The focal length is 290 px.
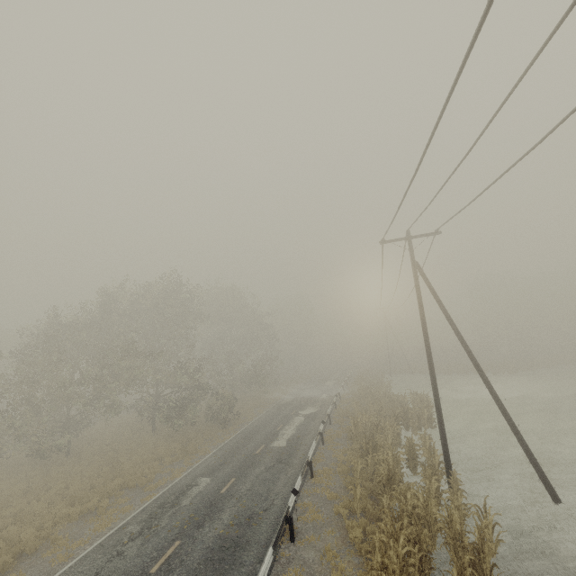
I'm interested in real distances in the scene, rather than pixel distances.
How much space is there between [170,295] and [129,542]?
19.8 m

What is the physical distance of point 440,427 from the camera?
13219 mm

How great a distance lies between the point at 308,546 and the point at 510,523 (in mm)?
7754

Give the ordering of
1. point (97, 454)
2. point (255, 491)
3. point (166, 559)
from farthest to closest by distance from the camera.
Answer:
point (97, 454) → point (255, 491) → point (166, 559)

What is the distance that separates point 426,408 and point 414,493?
13307 mm

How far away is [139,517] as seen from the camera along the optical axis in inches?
515

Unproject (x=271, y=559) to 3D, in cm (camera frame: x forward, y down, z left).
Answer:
(900, 848, 52)

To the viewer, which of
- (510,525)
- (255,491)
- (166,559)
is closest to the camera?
(166,559)

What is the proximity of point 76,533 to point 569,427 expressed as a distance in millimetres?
29631

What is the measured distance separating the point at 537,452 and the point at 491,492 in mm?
6393

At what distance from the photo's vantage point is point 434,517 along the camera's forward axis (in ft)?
33.1

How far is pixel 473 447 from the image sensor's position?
18.2 m

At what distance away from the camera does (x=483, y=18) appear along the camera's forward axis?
11.8ft

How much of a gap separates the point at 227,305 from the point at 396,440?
2737 cm

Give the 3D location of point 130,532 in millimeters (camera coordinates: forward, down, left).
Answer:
(11938, 10128, 6547)

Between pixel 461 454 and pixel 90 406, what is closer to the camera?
pixel 461 454

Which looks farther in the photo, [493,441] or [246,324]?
[246,324]

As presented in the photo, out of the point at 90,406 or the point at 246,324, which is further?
the point at 246,324

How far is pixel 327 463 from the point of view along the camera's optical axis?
1720 cm

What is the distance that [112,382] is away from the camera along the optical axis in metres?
23.3

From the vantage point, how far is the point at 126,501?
49.1 ft

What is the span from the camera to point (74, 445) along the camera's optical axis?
25.9m
